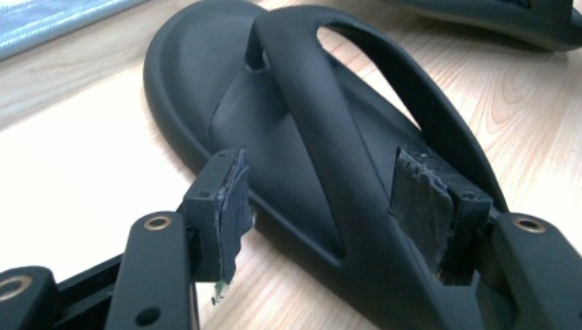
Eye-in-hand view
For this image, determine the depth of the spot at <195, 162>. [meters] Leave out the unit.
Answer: 0.150
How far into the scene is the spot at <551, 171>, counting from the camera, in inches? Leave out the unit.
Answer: 8.8
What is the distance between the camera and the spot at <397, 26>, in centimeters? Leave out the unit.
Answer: 25.4
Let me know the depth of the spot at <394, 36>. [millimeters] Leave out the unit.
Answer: 248
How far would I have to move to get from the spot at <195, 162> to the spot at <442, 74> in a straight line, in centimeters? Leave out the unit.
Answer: 20.7
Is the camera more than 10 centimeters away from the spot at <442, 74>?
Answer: yep
